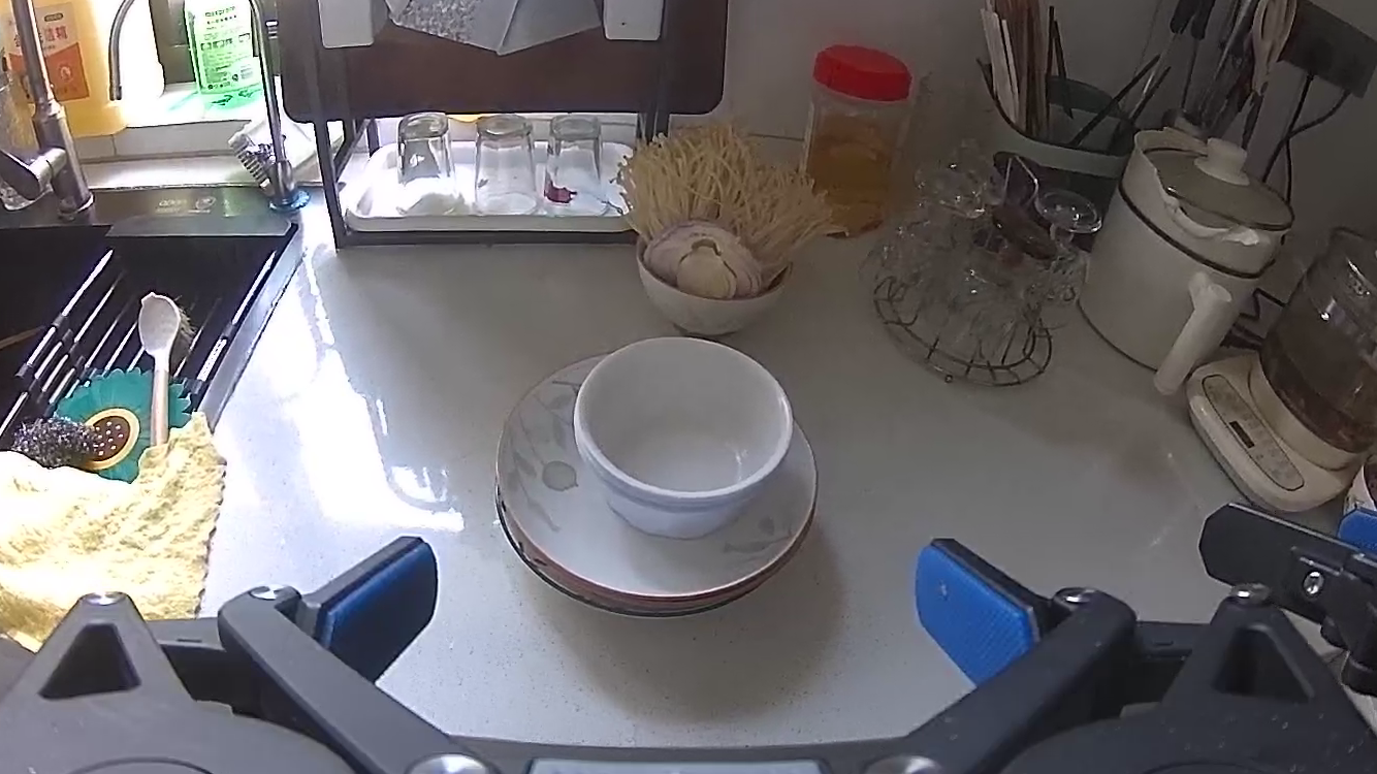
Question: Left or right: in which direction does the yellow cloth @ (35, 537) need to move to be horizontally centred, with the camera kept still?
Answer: Right.

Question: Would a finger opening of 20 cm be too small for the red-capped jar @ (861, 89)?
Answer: No.

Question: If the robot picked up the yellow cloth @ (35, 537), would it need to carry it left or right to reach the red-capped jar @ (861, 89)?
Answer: Right.

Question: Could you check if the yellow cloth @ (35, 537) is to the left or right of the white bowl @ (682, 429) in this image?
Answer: Left.

